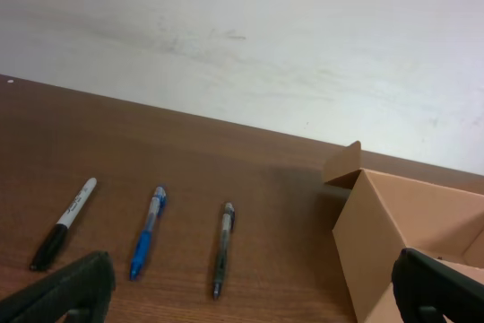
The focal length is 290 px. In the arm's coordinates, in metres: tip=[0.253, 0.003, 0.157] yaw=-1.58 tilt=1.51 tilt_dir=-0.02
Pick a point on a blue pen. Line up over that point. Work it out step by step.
Blue pen: pixel (159, 197)
Going straight down, the gripper lands: below the picture
Error right in the picture ≈ -0.085 m
Error up in the picture ≈ 0.225 m
Picture right, in the arm's axes = (cos(yaw), sin(yaw)) = (cos(-1.58), sin(-1.58)) = (-0.009, -1.000)
Picture up, in the arm's axes = (-sin(yaw), cos(yaw)) = (1.000, -0.009)
Move = error right * picture right + error up * picture up = -0.085 * (-0.009, -1.000) + 0.225 * (1.000, -0.009) = (0.226, 0.083) m
Goal = tip + move = (0.253, 0.003) + (0.226, 0.083) = (0.479, 0.086) m
Distance to move = sqrt(0.226^2 + 0.083^2) = 0.241 m
Lined up before moving (within 0.02 m)? 0.241 >= 0.02, so no
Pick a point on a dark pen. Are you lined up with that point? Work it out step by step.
Dark pen: pixel (229, 210)
Going straight down, the gripper lands: below the picture
Error right in the picture ≈ 0.003 m
Error up in the picture ≈ 0.225 m
Picture right, in the arm's axes = (cos(yaw), sin(yaw)) = (cos(-1.58), sin(-1.58)) = (-0.009, -1.000)
Picture up, in the arm's axes = (-sin(yaw), cos(yaw)) = (1.000, -0.009)
Move = error right * picture right + error up * picture up = 0.003 * (-0.009, -1.000) + 0.225 * (1.000, -0.009) = (0.225, -0.005) m
Goal = tip + move = (0.253, 0.003) + (0.225, -0.005) = (0.478, -0.002) m
Distance to move = sqrt(0.225^2 + (-0.005)^2) = 0.225 m
Lined up (within 0.02 m)? 0.225 >= 0.02, so no
